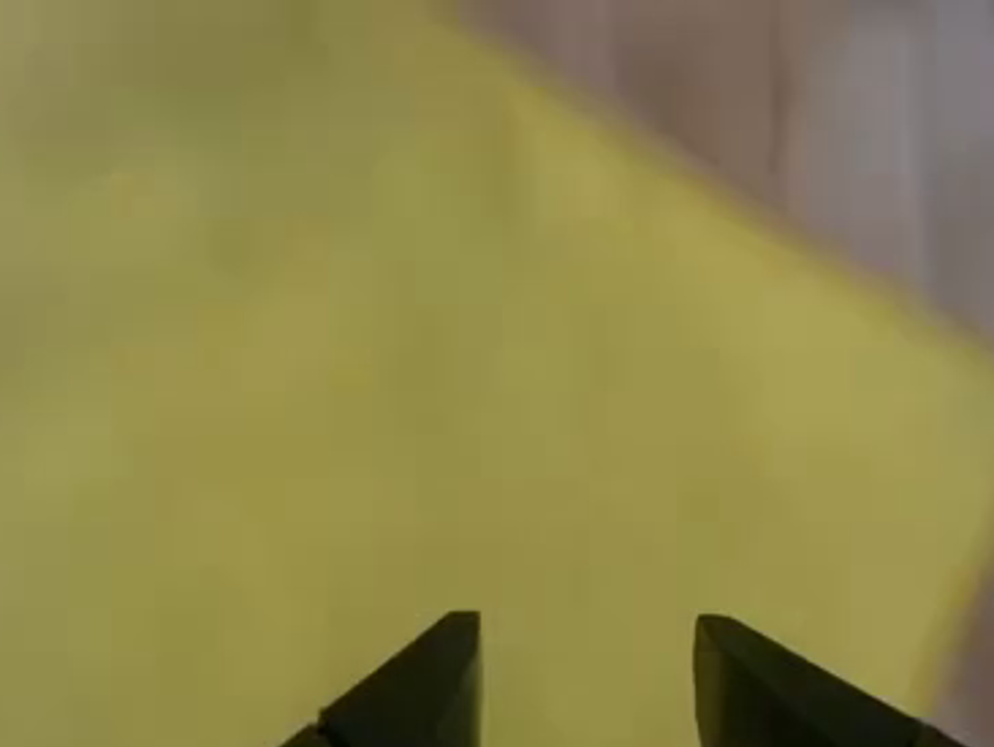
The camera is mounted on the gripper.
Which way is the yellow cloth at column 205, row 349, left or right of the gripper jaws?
left
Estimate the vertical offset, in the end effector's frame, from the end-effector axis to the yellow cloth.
up 0.028 m
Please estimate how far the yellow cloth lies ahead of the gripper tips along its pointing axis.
approximately 0.050 m
